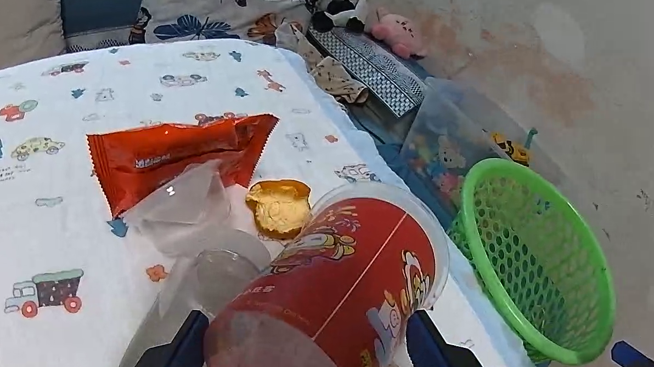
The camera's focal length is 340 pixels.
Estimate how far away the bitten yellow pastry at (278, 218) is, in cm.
24.4
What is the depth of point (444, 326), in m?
0.236
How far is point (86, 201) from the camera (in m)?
0.202
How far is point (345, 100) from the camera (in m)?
1.031
